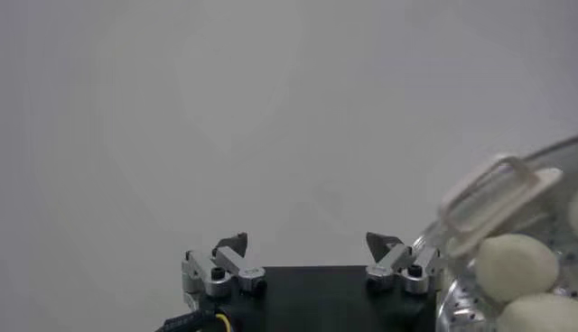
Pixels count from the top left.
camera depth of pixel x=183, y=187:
636 mm
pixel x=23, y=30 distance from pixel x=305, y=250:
762 mm
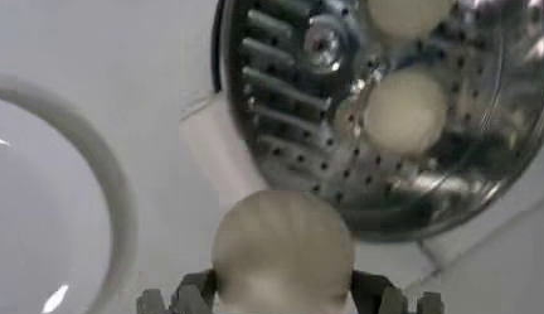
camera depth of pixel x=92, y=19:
471 mm
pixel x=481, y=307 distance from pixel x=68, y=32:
611 mm
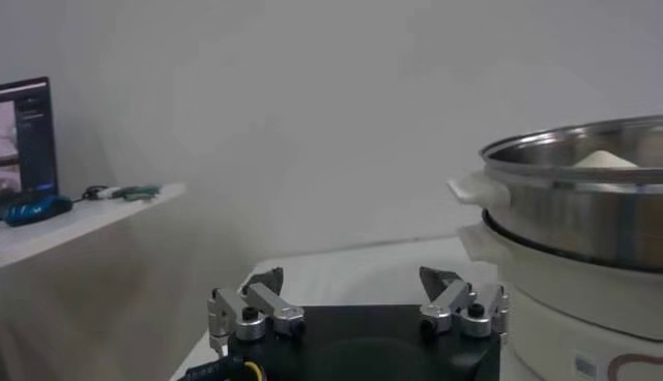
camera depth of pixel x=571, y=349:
284 mm
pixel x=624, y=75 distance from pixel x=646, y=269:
564 mm
